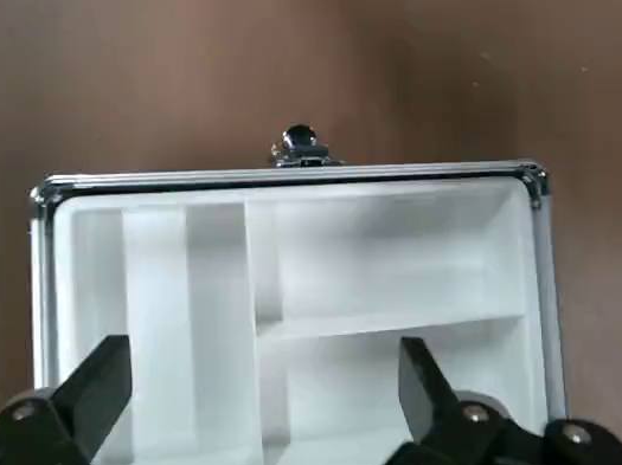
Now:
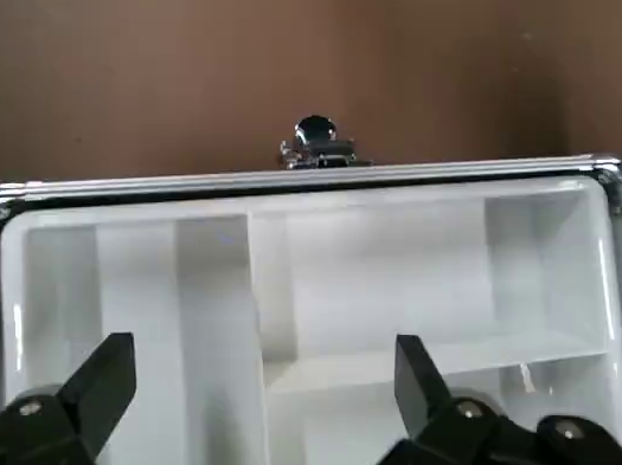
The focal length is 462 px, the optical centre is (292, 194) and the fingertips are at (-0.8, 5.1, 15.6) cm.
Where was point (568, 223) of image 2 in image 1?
[499, 213]
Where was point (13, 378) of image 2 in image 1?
[64, 335]
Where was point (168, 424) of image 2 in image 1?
[179, 372]
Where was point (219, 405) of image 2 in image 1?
[220, 355]
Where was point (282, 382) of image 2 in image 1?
[271, 336]
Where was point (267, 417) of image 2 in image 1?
[258, 367]
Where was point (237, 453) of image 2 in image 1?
[233, 393]
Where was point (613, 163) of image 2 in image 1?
[532, 166]
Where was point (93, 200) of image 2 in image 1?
[124, 189]
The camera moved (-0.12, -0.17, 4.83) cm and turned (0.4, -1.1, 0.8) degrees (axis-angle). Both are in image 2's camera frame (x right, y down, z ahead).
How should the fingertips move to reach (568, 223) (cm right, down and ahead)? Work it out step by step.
Same point in image 1: (499, 213)
Lens distortion: small
Without the rotation = (499, 213) rotated by (-0.4, 1.1, -0.8) degrees = (510, 213)
Disparity in x = 510 - 568 = -58 px
Pixels from centre = 510 - 292 = 218 px
Depth = (focal length × move right - pixels from centre × move ahead) / disparity = (462 × (-0.12) - 218 × 4.83) / (-58) = (-55.44 - 1052.94) / (-58) = -1108.38 / (-58) = 19.1 cm
Right of the camera = (x - centre x) × depth / focal length = (568 - 292) × 19.1 / 462 = 11.4 cm
Down from the camera = (y - centre y) × depth / focal length = (223 - 194) × 19.1 / 462 = 1.2 cm
Offset = (right, down, depth) - fingertips = (11.4, 1.2, 19.1) - (-0.8, 5.1, 15.6) = (12.2, -3.9, 3.5) cm
Between the fingers? no
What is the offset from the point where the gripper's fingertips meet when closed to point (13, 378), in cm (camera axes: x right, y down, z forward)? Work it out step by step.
Same point in image 1: (64, 335)
Lens distortion: small
Without the rotation = (64, 335) rotated by (-0.4, 1.1, -0.8) degrees = (76, 340)
Disparity in x = 76 - 13 = 63 px
Pixels from centre = 76 - 292 = -216 px
Depth = (focal length × move right - pixels from centre × move ahead) / disparity = (462 × (-0.12) - (-216) × 4.83) / 63 = (-55.44 - (-1043.28)) / 63 = 987.84 / 63 = 15.7 cm
Right of the camera = (x - centre x) × depth / focal length = (13 - 292) × 15.7 / 462 = -9.5 cm
Down from the camera = (y - centre y) × depth / focal length = (378 - 194) × 15.7 / 462 = 6.3 cm
Offset = (right, down, depth) - fingertips = (-9.5, 6.3, 15.7) - (-0.8, 5.1, 15.6) = (-8.7, 1.2, 0.1) cm
Between the fingers? no
